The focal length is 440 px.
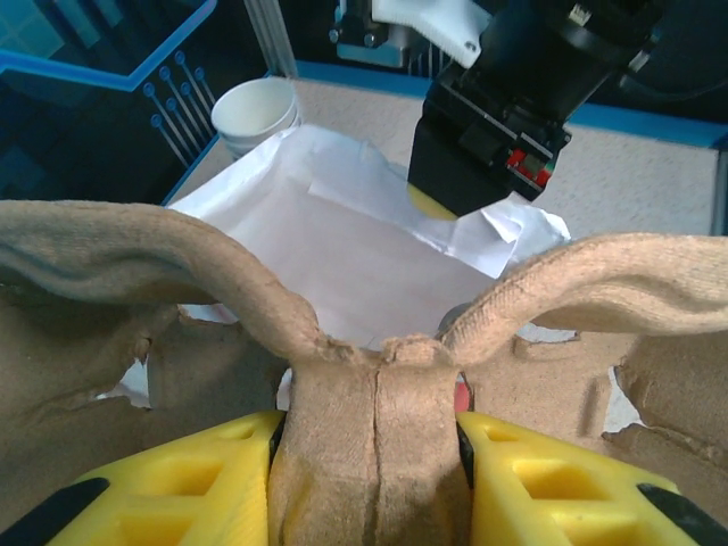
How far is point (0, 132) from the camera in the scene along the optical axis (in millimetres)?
466

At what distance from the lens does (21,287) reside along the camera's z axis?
0.09 metres

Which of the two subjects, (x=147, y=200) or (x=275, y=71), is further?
(x=275, y=71)

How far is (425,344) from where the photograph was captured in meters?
0.07

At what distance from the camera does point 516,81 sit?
190 millimetres

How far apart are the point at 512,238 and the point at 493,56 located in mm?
108

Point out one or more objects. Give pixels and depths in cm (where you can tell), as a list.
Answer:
- paper bag (342, 239)
- pulp carrier (375, 432): 6.7 cm

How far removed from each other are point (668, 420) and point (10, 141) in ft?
2.02

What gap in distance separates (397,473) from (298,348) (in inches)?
0.93

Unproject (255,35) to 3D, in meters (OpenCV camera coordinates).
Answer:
(-0.190, -0.414, 0.769)

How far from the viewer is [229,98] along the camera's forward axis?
1.520ft

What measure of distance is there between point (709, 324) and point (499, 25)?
0.531ft

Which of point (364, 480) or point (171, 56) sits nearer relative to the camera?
point (364, 480)

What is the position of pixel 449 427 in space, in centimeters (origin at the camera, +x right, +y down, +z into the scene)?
(1.4, 2.4, 7.0)

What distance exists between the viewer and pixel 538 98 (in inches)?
7.51

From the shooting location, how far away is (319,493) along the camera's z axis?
65 mm

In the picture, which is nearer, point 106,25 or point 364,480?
point 364,480

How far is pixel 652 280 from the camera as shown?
67mm
